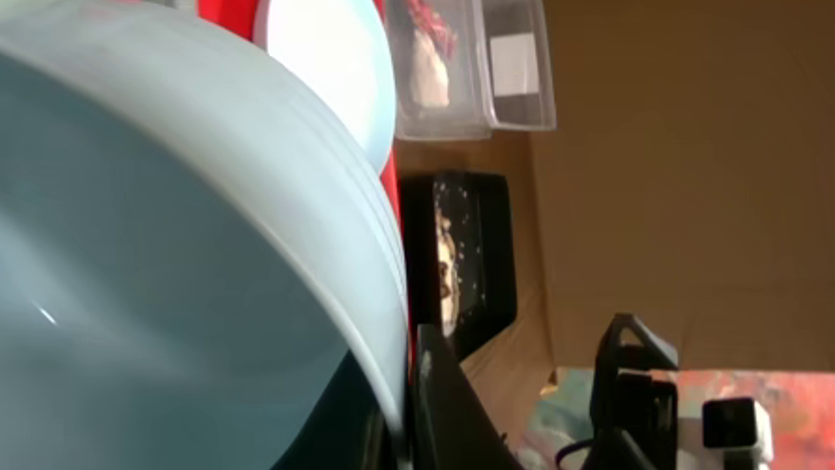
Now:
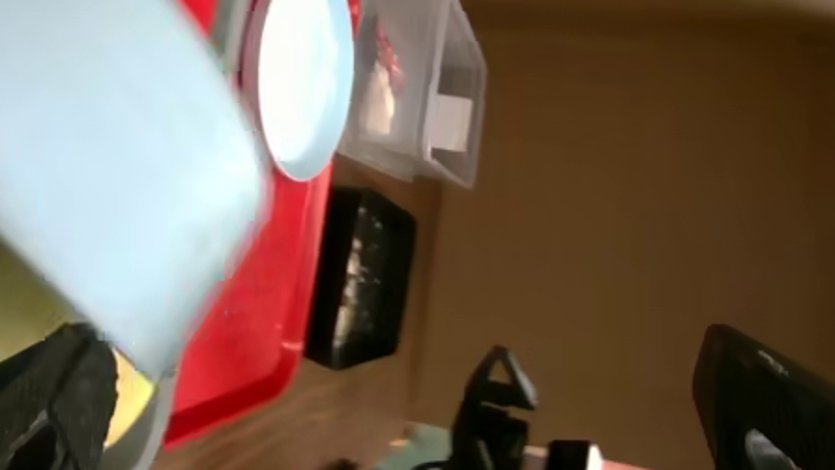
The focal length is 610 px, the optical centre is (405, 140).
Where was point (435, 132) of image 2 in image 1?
[499, 82]
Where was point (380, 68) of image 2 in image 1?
[421, 35]
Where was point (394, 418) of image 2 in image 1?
[537, 367]
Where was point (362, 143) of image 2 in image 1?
[423, 120]
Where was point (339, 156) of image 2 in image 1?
[401, 143]
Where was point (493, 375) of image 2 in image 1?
[623, 340]
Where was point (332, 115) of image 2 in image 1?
[379, 107]
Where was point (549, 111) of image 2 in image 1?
[624, 16]
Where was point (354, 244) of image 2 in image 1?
[442, 226]
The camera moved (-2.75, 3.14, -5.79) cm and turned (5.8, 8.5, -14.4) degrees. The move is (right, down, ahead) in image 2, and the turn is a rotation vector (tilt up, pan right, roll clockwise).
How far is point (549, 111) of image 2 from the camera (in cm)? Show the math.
Match in image 1: (624, 16)
Lens distortion: small
Without the rotation = (624, 16) rotated by (-5.8, -8.5, 14.4) degrees = (540, 127)
Disparity in y = 127 − 111 = 16 px
Pixels from centre = 127 − 140 = -13 px
Depth = (focal length × move down − pixels from centre × move ahead) / disparity = (610 × 3.14 − (-13) × (-5.79)) / 16 = (1915.4 − 75.27) / 16 = 1840.13 / 16 = 115.0 cm
